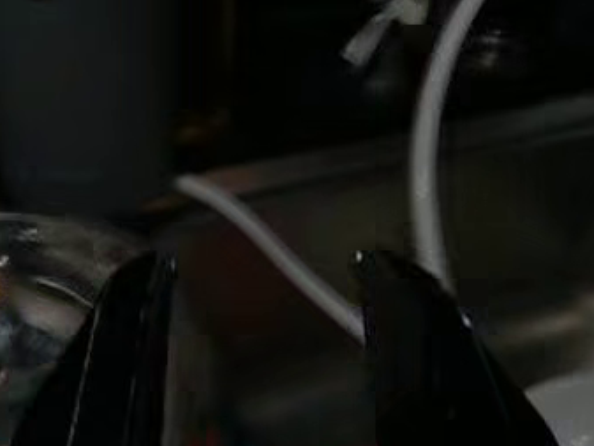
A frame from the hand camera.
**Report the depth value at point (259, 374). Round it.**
About 53 centimeters.

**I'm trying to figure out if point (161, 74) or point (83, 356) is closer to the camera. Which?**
Point (83, 356).

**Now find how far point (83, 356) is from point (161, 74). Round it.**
About 32 centimeters.

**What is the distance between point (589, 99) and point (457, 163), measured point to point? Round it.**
About 13 centimeters.

